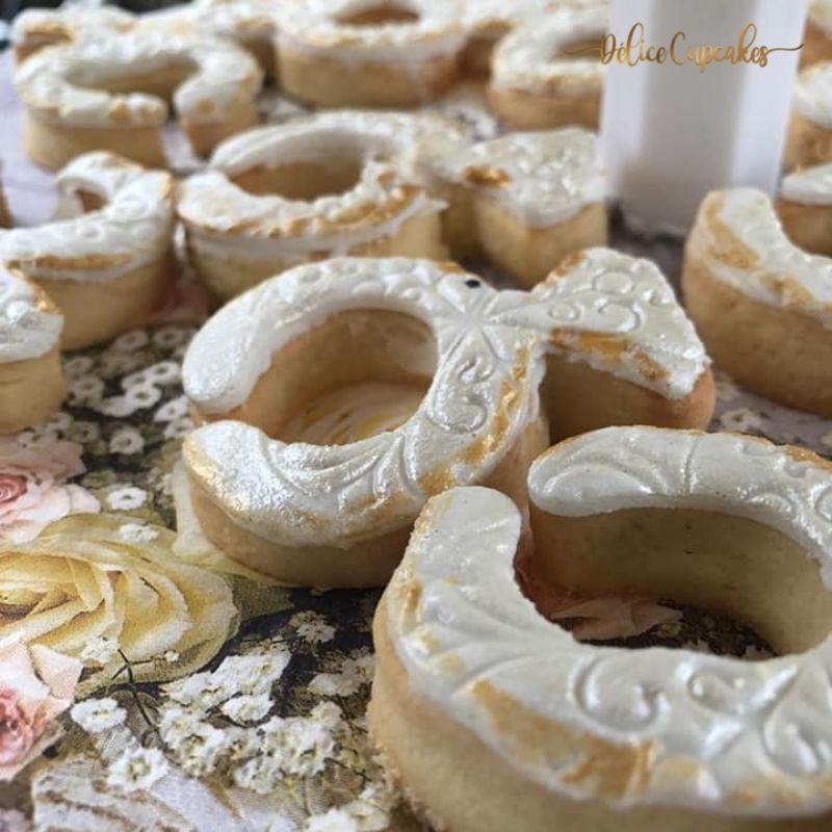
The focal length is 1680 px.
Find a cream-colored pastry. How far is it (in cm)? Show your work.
Pixel: (412, 399)
Endpoints: (187, 462), (686, 320)
Span in pixels = sqrt((686 - 187)^2 + (462 - 320)^2) = 519 px
True span ≈ 7.8 cm
Distance from the camera = focal length * true span / span in pixels = 1680 * 7.8 / 519 = 25.2 cm
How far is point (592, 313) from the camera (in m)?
0.26
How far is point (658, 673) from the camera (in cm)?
20.1
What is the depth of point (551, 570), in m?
0.23
